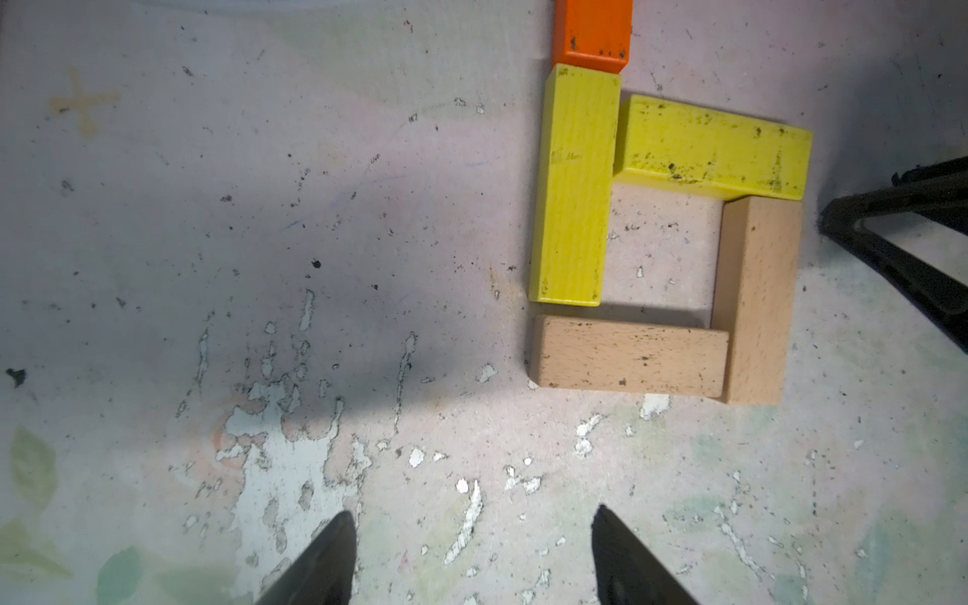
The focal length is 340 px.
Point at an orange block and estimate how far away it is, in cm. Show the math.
Pixel: (593, 23)
Opposite edges: (554, 32), (630, 37)
Size in the image = √((630 − 554)² + (37 − 32)²) = 76 px
Actual size ≈ 3.0 cm
Distance from the camera = focal length × actual size / size in the image = 340 × 3.0 / 76 = 13.4 cm
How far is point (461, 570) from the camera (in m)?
0.16
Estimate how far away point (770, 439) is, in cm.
17.9
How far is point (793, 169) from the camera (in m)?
0.15
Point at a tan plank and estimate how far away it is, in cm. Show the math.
Pixel: (586, 354)
Opposite edges: (531, 349), (724, 366)
Size in the image = √((724 − 531)² + (366 − 349)²) = 194 px
Actual size ≈ 9.1 cm
Distance from the camera = focal length × actual size / size in the image = 340 × 9.1 / 194 = 15.9 cm
